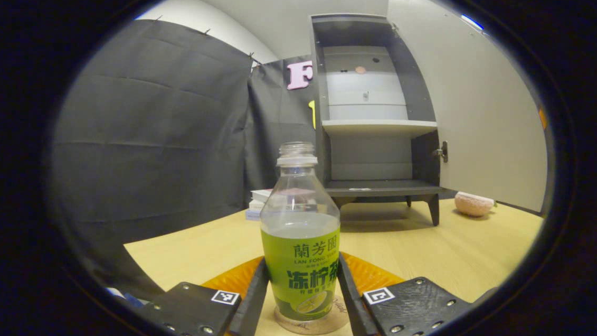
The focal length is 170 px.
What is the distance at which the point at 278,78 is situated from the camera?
1.276 metres

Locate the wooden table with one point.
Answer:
[436,250]

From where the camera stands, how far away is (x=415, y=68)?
0.415 m

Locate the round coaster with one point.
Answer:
(306, 325)

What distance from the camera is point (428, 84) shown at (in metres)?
0.365

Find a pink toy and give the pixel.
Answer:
(474, 204)

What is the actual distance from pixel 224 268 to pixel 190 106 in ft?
3.352

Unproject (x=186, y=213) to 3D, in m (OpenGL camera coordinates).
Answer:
(-0.655, -0.302, -0.792)

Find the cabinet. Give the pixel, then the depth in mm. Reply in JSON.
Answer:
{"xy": [372, 112], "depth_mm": 693}

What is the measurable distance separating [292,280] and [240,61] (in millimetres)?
1727

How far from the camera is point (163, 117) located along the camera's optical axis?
68.6 cm

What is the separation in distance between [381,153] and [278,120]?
78.6 centimetres

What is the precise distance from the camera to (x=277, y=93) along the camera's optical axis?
1.242 metres

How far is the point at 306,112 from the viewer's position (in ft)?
3.828

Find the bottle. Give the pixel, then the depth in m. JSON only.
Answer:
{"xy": [300, 239], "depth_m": 0.090}

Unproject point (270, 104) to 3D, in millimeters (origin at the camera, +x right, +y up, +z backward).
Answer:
(-218, 559, -1220)

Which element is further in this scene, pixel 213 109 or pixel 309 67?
pixel 309 67

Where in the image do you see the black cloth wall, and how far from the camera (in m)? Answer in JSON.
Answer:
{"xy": [161, 128], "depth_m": 0.683}

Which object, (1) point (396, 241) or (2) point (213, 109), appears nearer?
(1) point (396, 241)

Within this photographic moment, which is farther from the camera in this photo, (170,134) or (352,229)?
(170,134)

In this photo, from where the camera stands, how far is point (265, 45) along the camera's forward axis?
223.3cm

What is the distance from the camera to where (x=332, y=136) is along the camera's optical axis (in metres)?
0.647

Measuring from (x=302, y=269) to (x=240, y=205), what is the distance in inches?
44.76
